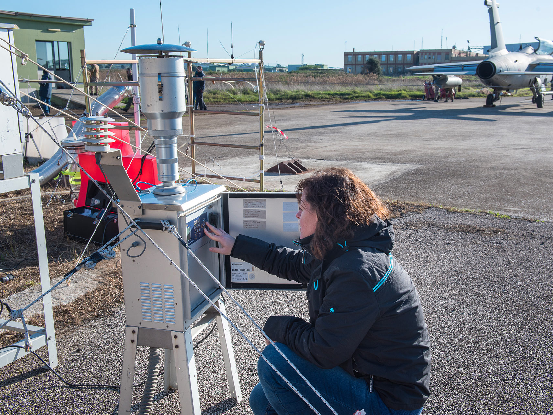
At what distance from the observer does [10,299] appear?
4124mm

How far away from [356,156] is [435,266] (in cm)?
719

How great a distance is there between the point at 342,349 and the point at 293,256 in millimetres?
739

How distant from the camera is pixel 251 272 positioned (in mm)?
2672

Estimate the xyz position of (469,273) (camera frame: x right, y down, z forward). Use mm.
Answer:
(2085, 713, 4641)

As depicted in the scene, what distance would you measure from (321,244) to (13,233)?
207 inches

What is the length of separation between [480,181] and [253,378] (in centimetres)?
757

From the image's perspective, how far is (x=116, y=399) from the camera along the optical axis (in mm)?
2814

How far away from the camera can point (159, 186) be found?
2258 mm

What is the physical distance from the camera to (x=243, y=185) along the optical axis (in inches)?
338

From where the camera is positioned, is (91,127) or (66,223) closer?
(91,127)

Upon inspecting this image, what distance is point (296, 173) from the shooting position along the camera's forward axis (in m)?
9.61

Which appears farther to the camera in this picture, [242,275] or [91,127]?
[242,275]

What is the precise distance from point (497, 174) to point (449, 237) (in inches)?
190

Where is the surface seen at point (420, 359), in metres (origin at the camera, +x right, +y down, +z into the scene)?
(0.60, 0.63, 1.80)

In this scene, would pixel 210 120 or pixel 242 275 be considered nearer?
pixel 242 275

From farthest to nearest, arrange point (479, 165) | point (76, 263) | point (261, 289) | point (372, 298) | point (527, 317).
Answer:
point (479, 165)
point (76, 263)
point (527, 317)
point (261, 289)
point (372, 298)

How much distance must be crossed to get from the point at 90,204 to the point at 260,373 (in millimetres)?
4524

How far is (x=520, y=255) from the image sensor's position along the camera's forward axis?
5024 millimetres

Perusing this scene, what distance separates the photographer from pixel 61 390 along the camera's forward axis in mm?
2898

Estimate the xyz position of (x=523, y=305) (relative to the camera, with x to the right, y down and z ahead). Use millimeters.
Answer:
(2265, 901, 3936)

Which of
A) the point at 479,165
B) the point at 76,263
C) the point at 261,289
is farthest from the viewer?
the point at 479,165

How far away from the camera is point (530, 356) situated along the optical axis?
3205 millimetres
